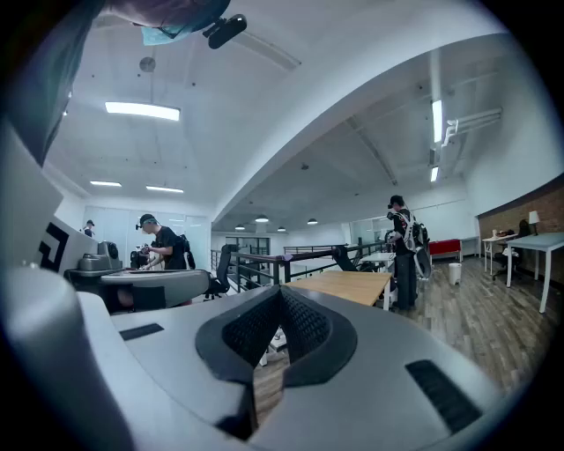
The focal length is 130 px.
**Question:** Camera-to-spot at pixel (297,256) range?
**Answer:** 5.2 feet

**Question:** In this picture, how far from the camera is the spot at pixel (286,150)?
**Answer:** 4.5 feet

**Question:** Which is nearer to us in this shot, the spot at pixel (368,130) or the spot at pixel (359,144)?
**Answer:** The spot at pixel (368,130)

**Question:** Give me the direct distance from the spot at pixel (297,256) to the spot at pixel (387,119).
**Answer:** 10.4 feet

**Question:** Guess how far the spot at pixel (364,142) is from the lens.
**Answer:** 8.6 feet

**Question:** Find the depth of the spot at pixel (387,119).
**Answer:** 6.1 feet

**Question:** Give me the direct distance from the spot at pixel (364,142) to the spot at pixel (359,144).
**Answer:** 0.4 feet

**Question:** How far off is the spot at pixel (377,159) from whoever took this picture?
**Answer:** 10.5 feet

